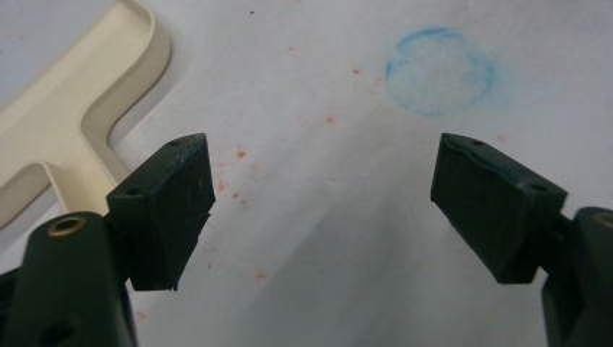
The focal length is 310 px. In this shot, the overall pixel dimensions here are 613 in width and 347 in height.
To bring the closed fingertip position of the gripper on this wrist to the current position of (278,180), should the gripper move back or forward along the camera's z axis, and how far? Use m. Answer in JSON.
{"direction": "forward", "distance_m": 0.035}

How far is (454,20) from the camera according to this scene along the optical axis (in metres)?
0.150

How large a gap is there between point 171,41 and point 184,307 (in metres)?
0.162

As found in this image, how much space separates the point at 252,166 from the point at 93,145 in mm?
83

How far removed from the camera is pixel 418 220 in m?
0.120

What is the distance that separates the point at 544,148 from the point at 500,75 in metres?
0.036

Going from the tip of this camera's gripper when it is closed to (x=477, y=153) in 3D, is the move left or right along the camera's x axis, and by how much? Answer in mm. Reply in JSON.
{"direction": "right", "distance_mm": 41}

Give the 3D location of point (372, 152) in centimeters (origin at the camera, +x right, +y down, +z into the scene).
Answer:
(2.8, -0.9, 13.5)

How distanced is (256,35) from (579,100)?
157 millimetres

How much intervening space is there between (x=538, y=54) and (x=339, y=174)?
9.9cm

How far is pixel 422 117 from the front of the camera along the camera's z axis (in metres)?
0.135

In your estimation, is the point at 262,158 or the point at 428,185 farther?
the point at 262,158

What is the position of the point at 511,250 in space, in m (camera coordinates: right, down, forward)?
(0.048, 0.018, 0.074)

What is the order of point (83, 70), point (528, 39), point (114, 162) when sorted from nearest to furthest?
point (528, 39)
point (114, 162)
point (83, 70)

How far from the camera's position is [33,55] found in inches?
9.48

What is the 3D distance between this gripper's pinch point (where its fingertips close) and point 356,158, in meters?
0.033

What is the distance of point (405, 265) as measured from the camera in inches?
4.52

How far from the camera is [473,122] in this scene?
0.128m

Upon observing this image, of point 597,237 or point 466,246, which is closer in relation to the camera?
point 597,237

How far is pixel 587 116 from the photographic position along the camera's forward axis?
0.118m

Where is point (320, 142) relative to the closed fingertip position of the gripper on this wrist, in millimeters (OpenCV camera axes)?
(1, -10, 36)

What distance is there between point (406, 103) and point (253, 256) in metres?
0.094

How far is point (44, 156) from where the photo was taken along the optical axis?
19.1 centimetres

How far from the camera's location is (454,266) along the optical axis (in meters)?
0.111

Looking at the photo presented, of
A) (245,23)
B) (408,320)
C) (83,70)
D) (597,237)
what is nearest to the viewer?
(597,237)

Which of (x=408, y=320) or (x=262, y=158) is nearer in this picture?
(x=408, y=320)

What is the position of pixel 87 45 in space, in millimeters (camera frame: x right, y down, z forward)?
(-158, -92, 224)
